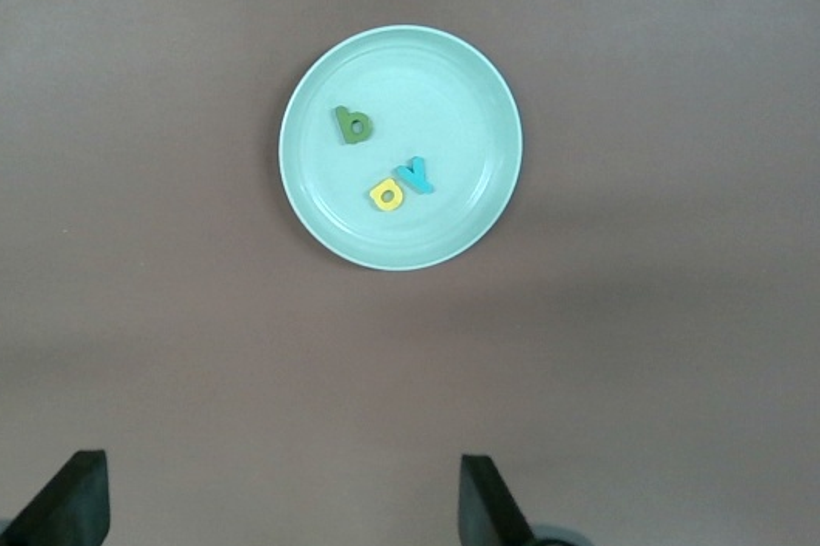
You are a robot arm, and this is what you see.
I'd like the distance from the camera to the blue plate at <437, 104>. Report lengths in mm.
497 mm.
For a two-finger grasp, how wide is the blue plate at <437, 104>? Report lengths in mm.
198 mm.
